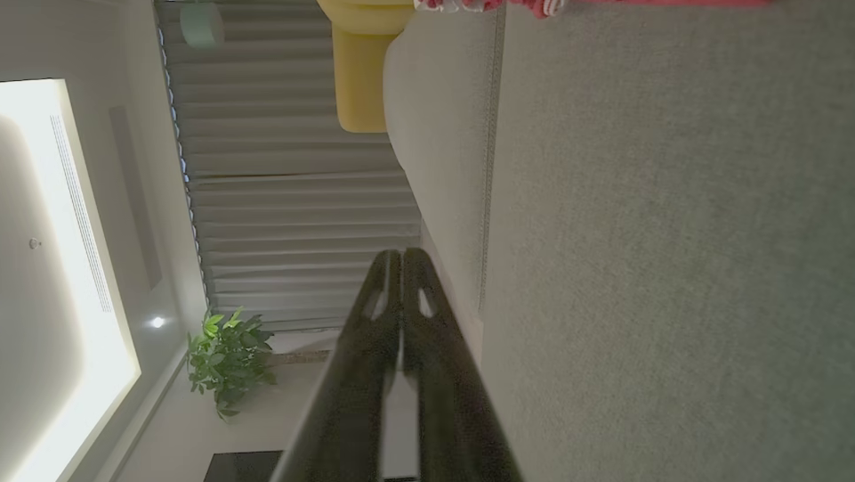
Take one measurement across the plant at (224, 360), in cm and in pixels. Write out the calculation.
Physical span ≈ 69.7 cm
Opposite edges: (191, 389), (261, 329)
Span in pixels = √((261 − 191)² + (389 − 329)²) = 92 px
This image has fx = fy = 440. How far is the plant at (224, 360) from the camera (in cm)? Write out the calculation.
Distance from the camera = focal length × physical span / span in pixels = 440 × 69.7 / 92 = 333.3 cm
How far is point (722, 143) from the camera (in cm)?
13.5
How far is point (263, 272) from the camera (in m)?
4.11
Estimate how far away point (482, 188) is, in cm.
58.7
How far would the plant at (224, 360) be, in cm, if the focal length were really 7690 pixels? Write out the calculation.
Distance from the camera = focal length × physical span / span in pixels = 7690 × 69.7 / 92 = 5826.0 cm
